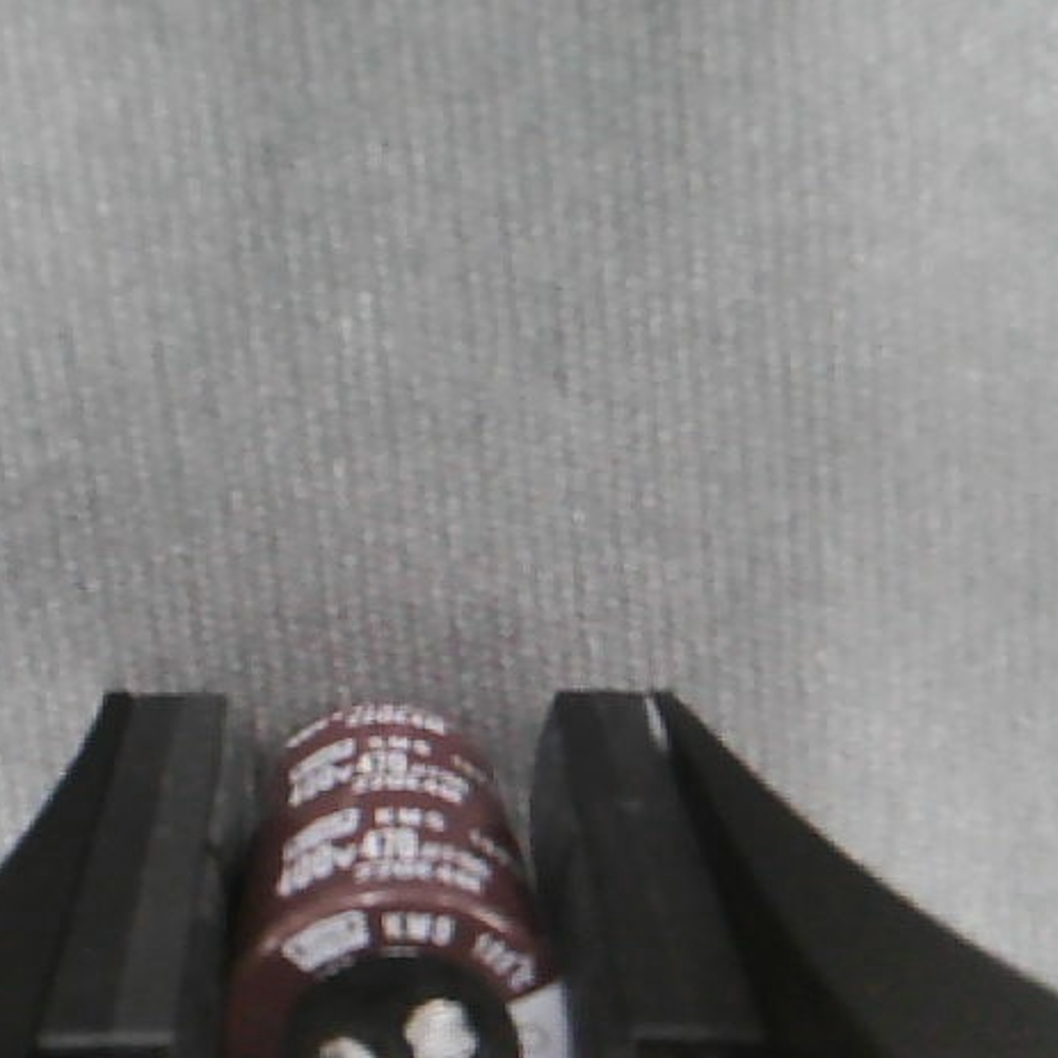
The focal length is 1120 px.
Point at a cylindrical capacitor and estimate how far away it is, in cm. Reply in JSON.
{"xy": [391, 942], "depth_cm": 8.6}
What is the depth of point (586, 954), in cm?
8.3
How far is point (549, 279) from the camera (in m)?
0.117
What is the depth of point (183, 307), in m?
0.118
